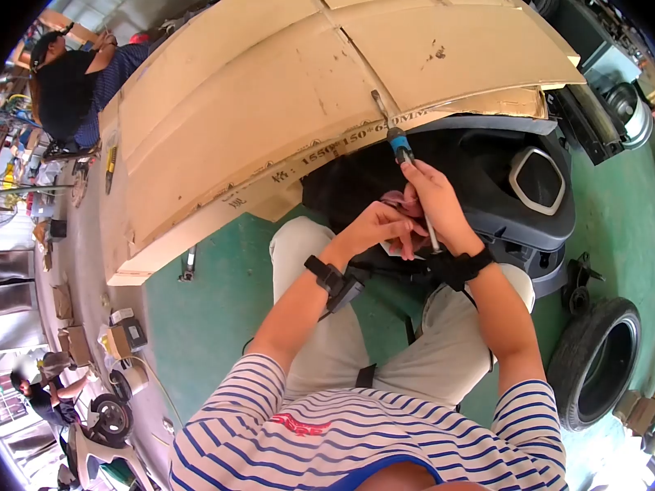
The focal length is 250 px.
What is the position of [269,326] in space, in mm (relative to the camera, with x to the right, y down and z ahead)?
(-88, 121, 362)

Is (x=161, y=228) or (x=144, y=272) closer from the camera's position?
(x=161, y=228)

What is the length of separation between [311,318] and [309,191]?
0.375m

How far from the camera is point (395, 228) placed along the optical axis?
0.318 meters

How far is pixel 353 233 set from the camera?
0.361 m

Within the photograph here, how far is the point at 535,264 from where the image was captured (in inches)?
23.72

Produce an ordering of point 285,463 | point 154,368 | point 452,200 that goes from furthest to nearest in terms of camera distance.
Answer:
point 154,368 → point 452,200 → point 285,463

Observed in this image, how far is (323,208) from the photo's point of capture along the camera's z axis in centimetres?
65.7

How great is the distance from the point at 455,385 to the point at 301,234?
376 millimetres

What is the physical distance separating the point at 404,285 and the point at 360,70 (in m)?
0.617

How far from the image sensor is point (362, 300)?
85.5 cm

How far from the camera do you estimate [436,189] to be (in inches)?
11.03

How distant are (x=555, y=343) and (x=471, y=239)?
41.29 inches

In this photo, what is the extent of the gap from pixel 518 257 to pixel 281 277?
0.640m

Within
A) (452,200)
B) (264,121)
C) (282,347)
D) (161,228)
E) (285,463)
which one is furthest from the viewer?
(161,228)

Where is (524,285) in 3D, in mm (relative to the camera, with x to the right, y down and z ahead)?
(323, 58, 316)

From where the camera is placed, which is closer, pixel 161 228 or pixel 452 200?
pixel 452 200

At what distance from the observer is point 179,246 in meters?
0.638

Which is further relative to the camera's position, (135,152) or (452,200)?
(135,152)

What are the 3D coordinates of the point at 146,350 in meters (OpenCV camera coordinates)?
(-1.069, 0.589, 1.100)

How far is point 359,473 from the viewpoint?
0.424ft

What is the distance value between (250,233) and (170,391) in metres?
1.073

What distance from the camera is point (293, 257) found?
43.4 cm
